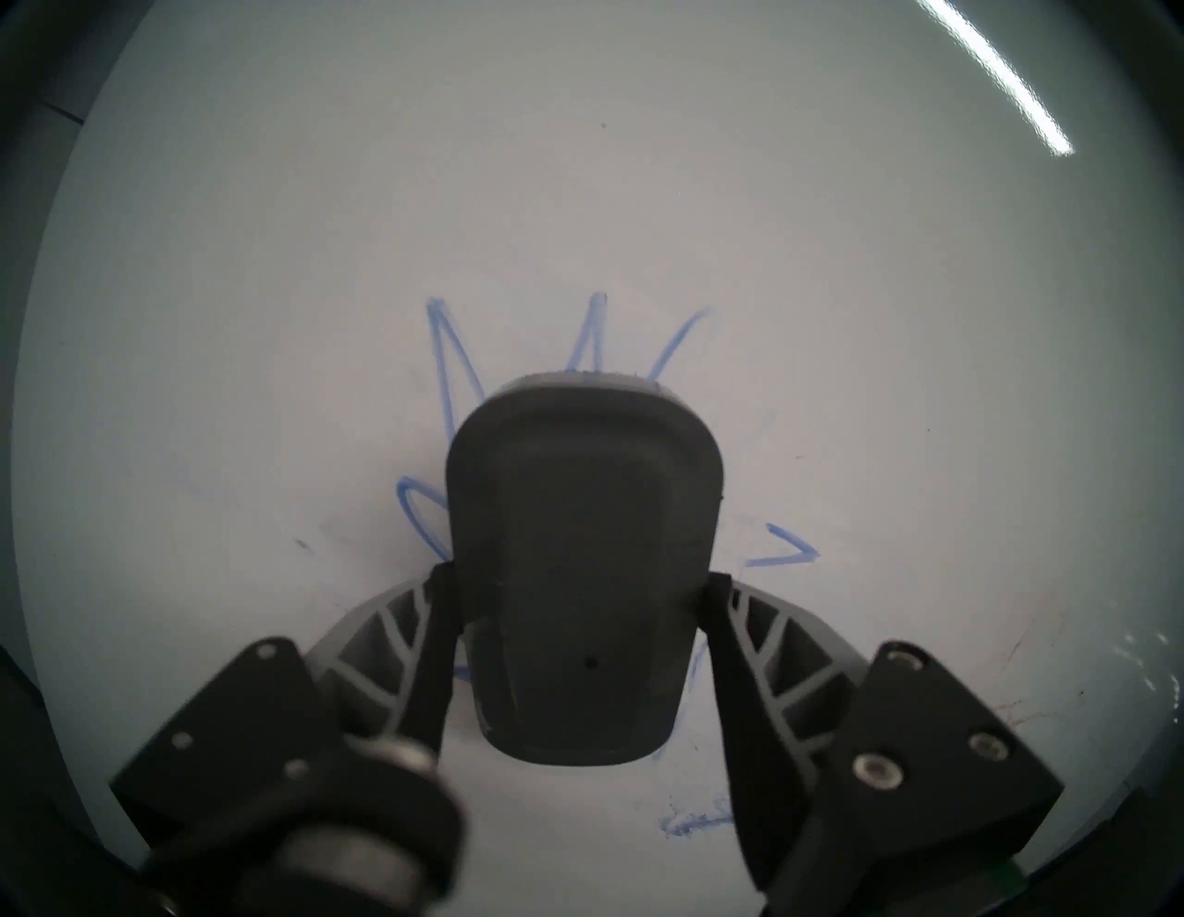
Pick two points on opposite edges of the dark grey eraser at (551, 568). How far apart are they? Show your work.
Physical span ≈ 6.0 cm
Opposite edges: (454, 568), (708, 568)
Apparent span = 708 - 454 = 254 px
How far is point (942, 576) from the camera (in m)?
0.168
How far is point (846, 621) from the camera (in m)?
0.173
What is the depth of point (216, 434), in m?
0.137
